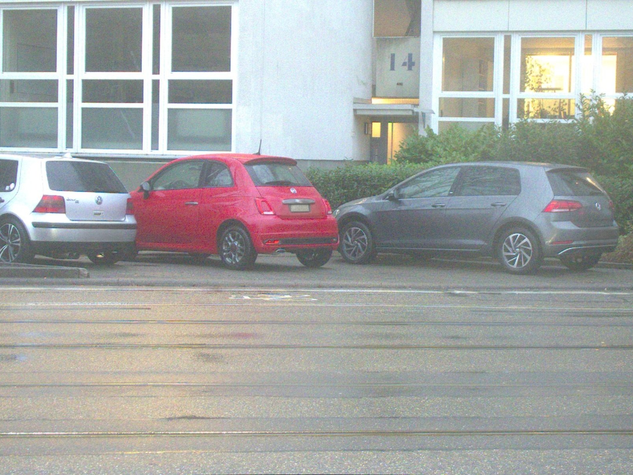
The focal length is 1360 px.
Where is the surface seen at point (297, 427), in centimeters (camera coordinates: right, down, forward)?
(-10, 102, 734)

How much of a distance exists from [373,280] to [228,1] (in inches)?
399

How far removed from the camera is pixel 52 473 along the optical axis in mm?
6414

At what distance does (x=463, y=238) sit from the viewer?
18001 mm

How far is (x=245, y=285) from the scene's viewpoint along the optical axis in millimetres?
15387

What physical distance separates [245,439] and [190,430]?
1.03ft

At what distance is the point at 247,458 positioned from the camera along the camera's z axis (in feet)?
21.9

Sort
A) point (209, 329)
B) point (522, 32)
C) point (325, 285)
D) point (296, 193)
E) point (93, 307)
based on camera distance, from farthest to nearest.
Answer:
point (522, 32), point (296, 193), point (325, 285), point (93, 307), point (209, 329)

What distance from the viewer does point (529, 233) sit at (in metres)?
17.3

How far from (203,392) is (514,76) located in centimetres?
2325

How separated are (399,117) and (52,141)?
9123mm

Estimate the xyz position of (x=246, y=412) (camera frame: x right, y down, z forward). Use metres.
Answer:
(-0.40, 1.00, 7.78)

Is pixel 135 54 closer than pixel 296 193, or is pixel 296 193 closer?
pixel 296 193

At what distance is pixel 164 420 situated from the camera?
24.5 ft

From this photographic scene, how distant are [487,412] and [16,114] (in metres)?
20.3

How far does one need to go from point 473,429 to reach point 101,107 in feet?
64.5

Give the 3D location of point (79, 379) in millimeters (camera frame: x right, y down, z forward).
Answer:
(-1533, 910, 8743)

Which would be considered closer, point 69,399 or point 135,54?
point 69,399

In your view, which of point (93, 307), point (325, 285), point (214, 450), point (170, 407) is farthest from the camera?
point (325, 285)

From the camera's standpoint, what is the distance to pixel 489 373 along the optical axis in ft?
30.5

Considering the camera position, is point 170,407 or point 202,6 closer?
point 170,407

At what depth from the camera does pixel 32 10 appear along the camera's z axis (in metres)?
26.5

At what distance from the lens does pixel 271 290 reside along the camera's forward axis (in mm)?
15098
